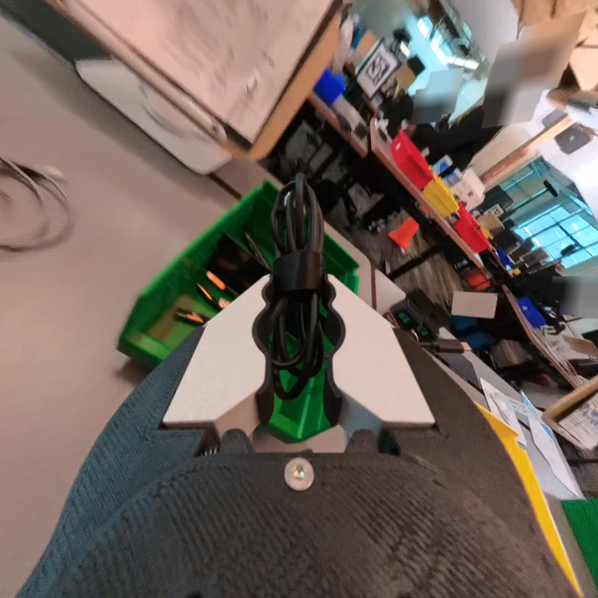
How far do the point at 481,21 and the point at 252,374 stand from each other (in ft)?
25.260

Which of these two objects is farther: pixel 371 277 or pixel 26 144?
pixel 371 277

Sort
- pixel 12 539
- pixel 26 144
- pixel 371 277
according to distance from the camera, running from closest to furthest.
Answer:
pixel 12 539, pixel 26 144, pixel 371 277

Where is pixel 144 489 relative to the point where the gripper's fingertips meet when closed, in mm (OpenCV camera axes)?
(-29, 50, -105)

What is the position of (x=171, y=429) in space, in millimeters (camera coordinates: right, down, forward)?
(-31, 32, 61)

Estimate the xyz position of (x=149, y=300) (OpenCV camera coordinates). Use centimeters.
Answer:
(-12.3, 0.1, 20.6)

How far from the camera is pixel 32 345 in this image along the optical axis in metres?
0.211

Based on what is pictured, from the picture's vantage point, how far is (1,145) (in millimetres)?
269

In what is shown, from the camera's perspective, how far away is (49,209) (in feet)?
0.882

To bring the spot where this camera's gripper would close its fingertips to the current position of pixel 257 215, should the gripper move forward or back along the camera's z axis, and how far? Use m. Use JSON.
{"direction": "forward", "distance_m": 0.265}

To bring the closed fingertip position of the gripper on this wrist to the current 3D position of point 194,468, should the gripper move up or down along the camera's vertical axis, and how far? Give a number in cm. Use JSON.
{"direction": "down", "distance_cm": 4.8}

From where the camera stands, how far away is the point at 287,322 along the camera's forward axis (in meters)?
0.338

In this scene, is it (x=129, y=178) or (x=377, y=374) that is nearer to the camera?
(x=377, y=374)

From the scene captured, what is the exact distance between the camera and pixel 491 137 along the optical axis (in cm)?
186.6

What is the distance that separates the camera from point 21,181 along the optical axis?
26.4 cm

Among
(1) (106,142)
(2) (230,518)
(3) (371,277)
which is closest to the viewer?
(2) (230,518)

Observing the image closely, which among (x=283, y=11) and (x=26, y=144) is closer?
(x=26, y=144)

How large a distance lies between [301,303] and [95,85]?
1.719 ft

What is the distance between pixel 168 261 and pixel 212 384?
11.93 inches

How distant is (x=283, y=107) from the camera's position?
1.224 feet

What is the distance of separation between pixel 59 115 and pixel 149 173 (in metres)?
0.113

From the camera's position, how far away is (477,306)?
2.889 m

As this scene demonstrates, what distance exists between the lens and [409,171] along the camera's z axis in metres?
1.588

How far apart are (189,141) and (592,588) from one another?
1.439m

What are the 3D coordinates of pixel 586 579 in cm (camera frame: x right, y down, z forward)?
(75.9, 73.9, 66.1)

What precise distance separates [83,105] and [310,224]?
453 mm

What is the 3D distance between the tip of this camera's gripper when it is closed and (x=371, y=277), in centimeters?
59.0
